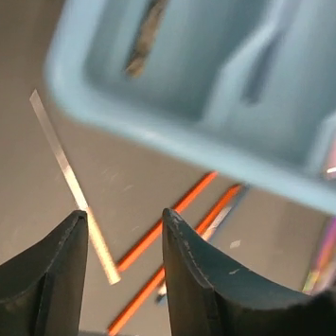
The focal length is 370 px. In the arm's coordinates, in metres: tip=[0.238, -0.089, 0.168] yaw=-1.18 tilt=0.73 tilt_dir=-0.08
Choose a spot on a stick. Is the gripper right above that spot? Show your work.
Stick: at (69, 174)
Going straight down, the gripper lands at: (50, 152)
Gap right in the image ≈ 0.014 m
Gap up in the image ≈ -0.019 m
Image right, in the arm's axes = (cos(yaw), sin(yaw)) = (cos(-1.18), sin(-1.18)) = (0.381, -0.925)
Image up, in the arm's axes = (-sin(yaw), cos(yaw)) = (0.925, 0.381)
Move = gap right * image right + gap up * image up = 0.014 * (0.381, -0.925) + (-0.019) * (0.925, 0.381) = (-0.012, -0.020) m
Goal = tip + move = (0.238, -0.089) + (-0.012, -0.020) = (0.226, -0.109) m
Distance to move = sqrt((-0.012)^2 + (-0.020)^2) = 0.023 m
Lined up (within 0.02 m)? 0.023 >= 0.02, so no
